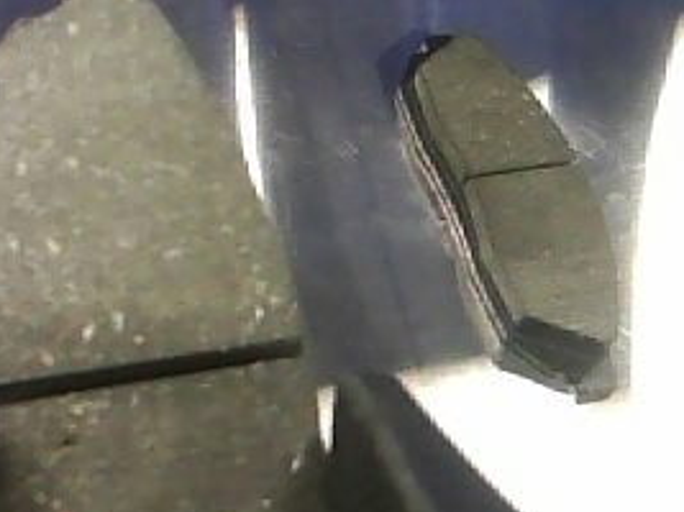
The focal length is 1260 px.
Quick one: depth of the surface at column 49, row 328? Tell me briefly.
I'd say 4.8 inches.
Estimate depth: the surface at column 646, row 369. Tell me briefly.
13.2 inches.
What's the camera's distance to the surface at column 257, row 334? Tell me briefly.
Maybe 4.9 inches.
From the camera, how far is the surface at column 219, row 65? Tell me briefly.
That's 14.1 inches.
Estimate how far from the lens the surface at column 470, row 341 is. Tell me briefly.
I'd say 13.0 inches.
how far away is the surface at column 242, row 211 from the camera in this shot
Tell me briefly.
5.2 inches, roughly.
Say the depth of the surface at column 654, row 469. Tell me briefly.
Looks like 12.7 inches.
